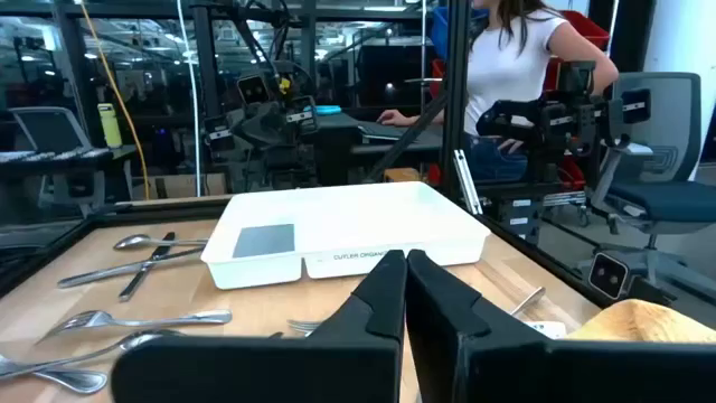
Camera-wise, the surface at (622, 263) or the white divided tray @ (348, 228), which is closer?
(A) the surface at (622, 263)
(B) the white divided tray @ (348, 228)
(A)
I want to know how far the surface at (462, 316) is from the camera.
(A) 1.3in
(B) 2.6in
(B)
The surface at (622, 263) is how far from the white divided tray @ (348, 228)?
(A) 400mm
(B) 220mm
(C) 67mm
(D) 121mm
(A)
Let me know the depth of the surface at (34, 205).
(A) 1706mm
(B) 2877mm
(B)
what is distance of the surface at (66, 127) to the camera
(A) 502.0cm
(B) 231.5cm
(B)
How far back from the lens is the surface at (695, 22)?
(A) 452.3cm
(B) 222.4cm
(B)
